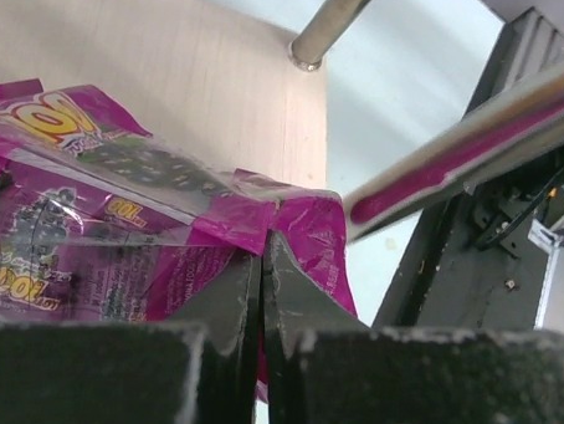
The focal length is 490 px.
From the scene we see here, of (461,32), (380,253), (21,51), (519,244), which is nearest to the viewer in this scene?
(21,51)

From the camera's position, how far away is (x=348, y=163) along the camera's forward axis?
44.8 cm

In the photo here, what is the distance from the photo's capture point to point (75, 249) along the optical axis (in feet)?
0.491

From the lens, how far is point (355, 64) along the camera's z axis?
19.57 inches

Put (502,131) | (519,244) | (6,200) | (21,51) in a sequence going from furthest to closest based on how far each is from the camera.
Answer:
1. (519,244)
2. (21,51)
3. (502,131)
4. (6,200)

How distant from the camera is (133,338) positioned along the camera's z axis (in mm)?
35

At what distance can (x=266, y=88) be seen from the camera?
1.164ft

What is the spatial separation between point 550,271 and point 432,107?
8.29 inches

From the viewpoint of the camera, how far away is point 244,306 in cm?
9.1

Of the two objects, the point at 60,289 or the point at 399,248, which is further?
the point at 399,248

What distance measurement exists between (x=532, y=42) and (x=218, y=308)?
0.723 metres

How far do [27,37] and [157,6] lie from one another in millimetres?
93

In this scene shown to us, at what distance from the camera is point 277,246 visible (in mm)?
131

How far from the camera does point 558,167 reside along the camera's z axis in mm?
474

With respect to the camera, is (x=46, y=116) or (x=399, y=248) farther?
(x=399, y=248)

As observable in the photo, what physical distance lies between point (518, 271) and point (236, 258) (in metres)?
0.445

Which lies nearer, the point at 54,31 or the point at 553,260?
the point at 54,31

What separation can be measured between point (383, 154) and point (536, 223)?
197 millimetres

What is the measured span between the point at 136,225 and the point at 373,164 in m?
0.346

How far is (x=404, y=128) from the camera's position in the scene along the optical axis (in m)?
0.497

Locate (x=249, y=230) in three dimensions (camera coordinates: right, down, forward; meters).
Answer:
(-0.009, 0.005, 0.132)

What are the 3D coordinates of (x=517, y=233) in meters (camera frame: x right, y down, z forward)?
(0.241, 0.021, 0.505)

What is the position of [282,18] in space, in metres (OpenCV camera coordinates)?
(0.000, -0.193, 0.473)
